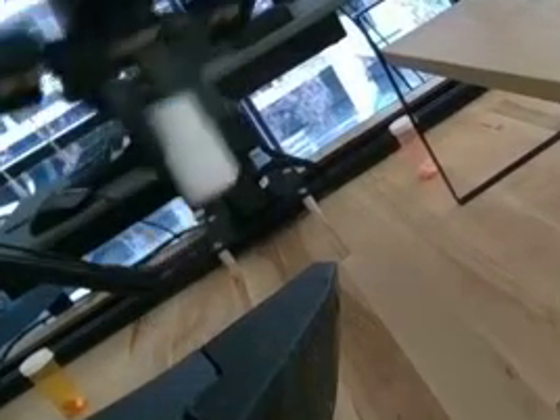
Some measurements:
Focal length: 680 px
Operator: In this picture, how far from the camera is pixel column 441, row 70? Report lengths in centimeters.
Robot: 38.7 cm
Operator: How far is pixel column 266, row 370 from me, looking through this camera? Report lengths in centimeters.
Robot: 7.1 cm
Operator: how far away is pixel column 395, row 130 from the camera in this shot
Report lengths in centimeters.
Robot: 77.4 cm
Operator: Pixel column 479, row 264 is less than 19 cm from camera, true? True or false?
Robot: False
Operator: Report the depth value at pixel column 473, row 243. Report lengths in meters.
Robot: 0.491 m
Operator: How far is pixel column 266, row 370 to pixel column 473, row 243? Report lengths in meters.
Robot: 0.445 m
